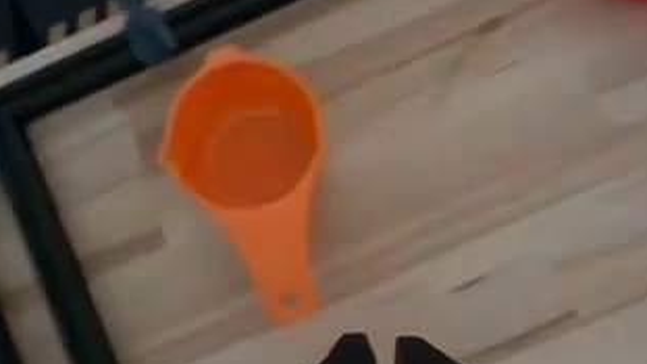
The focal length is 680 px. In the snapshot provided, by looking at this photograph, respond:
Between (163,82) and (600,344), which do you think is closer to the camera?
(600,344)

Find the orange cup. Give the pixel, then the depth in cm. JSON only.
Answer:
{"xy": [246, 148], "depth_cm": 41.2}

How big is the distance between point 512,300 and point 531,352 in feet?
0.103

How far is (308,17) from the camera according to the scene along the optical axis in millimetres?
428

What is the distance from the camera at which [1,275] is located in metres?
0.408

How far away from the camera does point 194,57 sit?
0.429m

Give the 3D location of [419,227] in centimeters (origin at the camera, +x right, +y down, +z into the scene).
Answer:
(5.6, 2.7, 39.5)

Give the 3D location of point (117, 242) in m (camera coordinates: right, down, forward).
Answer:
(-0.125, 0.037, 0.408)

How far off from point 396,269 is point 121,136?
0.187m

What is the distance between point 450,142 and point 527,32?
8.2 centimetres

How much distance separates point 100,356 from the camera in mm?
379

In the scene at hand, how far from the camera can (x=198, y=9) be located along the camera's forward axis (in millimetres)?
419

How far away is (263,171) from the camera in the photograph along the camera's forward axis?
40.9cm

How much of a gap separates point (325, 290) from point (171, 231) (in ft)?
0.326

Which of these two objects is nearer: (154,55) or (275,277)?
(275,277)

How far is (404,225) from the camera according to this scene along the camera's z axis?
39.6cm

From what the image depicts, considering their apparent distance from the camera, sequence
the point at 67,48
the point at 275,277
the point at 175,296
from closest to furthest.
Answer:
the point at 275,277
the point at 175,296
the point at 67,48

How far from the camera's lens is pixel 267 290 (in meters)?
0.352
